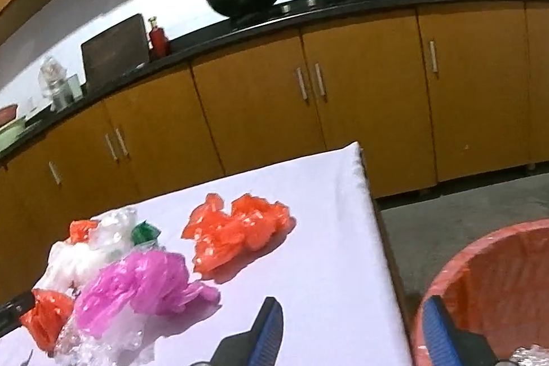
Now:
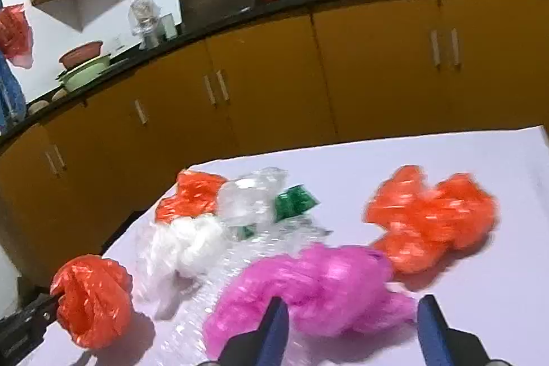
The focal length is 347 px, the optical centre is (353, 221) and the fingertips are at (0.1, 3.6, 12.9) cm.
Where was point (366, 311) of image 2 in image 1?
[167, 293]
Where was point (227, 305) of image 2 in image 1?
[88, 296]
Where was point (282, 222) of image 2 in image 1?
[135, 247]
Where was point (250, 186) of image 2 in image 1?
[111, 223]
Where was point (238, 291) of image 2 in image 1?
[94, 287]
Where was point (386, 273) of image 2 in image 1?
[185, 269]
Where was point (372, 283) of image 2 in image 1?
[166, 273]
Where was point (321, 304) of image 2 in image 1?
[136, 290]
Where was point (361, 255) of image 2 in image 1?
[157, 255]
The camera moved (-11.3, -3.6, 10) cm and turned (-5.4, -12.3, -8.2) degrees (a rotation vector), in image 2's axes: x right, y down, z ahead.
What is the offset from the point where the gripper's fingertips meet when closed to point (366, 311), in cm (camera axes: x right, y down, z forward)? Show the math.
Match in image 1: (167, 293)
Lens distortion: too large to triangulate
Estimated depth ≈ 19.6 cm
Right of the camera = (x − centre x) × depth / focal length = (366 − 353) × 19.6 / 347 = 0.7 cm
Down from the camera = (y − centre y) × depth / focal length = (311 − 221) × 19.6 / 347 = 5.1 cm
From the fingertips = (right, down, depth) − fingertips = (0.7, 5.1, 19.6) − (0.1, 3.6, 12.9) = (0.6, 1.5, 6.7) cm
Between the fingers? no
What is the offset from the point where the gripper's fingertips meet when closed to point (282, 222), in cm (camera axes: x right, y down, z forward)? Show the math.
Match in image 1: (135, 247)
Lens distortion: too large to triangulate
Estimated depth ≈ 28.9 cm
Right of the camera = (x − centre x) × depth / focal length = (282 − 353) × 28.9 / 347 = -5.9 cm
Down from the camera = (y − centre y) × depth / focal length = (222 − 221) × 28.9 / 347 = 0.1 cm
From the fingertips = (right, down, depth) − fingertips = (-5.9, 0.1, 28.9) − (0.1, 3.6, 12.9) = (-6.0, -3.5, 16.0) cm
Between the fingers? no
